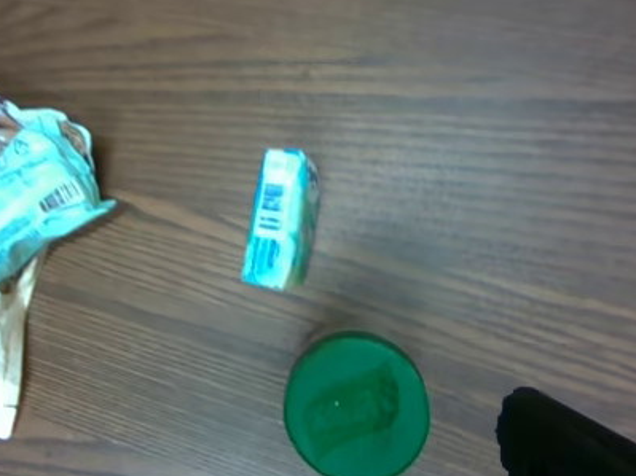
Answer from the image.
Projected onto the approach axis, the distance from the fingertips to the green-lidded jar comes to 10.2 centimetres.
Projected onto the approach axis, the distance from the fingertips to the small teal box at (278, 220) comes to 17.9 centimetres.
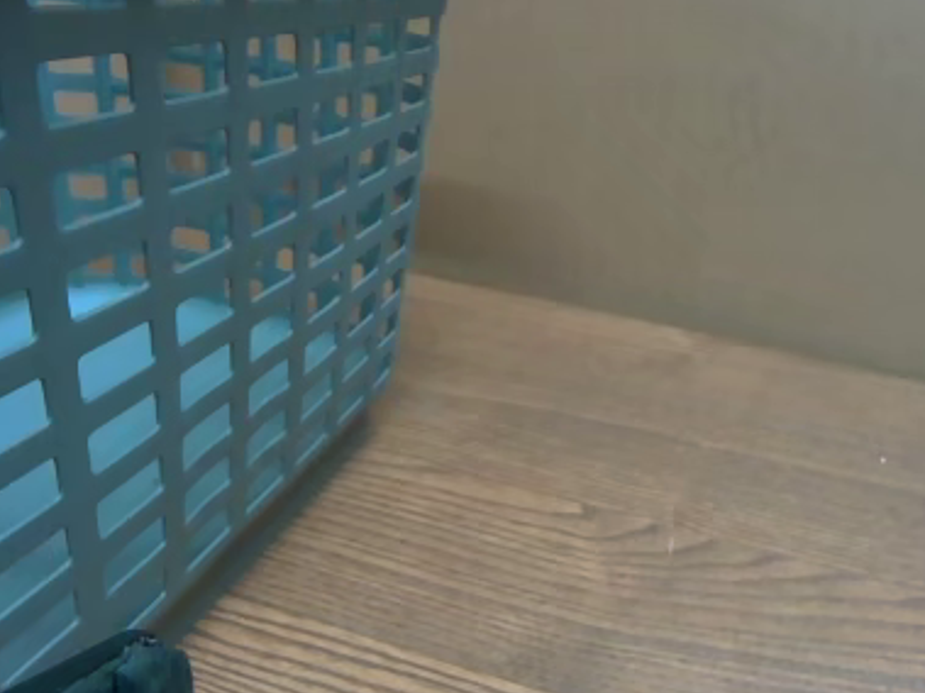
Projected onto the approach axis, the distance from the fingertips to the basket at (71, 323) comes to 10.6 centimetres.
